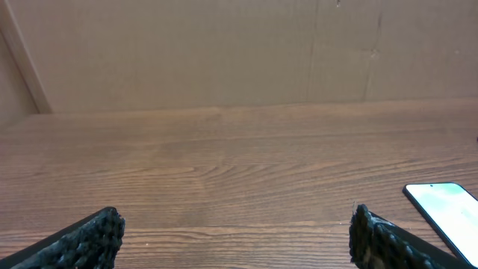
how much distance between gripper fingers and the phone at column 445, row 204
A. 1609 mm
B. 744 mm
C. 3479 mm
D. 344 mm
D. 344 mm
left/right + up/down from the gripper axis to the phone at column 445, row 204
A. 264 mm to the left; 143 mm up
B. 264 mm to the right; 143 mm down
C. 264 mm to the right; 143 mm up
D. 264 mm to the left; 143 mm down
B. 264 mm to the right; 143 mm down
